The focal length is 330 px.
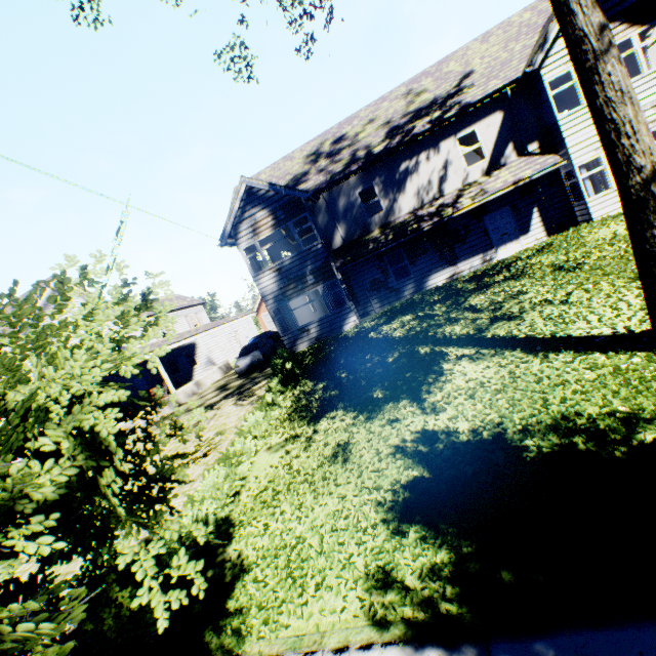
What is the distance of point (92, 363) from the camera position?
70.5 inches

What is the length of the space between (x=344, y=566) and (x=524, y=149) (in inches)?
684

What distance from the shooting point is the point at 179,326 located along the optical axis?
3366cm

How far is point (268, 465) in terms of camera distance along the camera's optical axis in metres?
8.02

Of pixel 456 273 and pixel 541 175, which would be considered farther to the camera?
pixel 456 273

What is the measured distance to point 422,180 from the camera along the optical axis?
51.7 feet

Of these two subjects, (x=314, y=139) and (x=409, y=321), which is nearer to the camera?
(x=409, y=321)

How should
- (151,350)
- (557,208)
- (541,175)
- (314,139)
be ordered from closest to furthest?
(541,175) < (557,208) < (314,139) < (151,350)

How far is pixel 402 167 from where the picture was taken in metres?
15.8

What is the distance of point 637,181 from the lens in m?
4.98

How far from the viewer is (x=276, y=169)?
832 inches

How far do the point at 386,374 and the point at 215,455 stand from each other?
5.82 metres

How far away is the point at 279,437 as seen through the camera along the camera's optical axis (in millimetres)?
8859

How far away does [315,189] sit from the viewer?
1681 centimetres

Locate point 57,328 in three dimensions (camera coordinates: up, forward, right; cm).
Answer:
(0, 197, -162)

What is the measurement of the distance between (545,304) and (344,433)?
6332 millimetres

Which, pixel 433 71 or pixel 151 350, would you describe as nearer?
pixel 433 71

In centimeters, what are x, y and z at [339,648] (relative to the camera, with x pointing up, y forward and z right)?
(-354, 363, 13)

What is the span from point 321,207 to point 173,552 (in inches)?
604

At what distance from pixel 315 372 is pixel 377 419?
4850 millimetres

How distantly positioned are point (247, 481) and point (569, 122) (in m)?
17.5

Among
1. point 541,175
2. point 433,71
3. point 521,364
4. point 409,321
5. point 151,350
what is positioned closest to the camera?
point 521,364

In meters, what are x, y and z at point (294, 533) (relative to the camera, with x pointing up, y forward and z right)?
(-3.52, 5.62, -0.57)
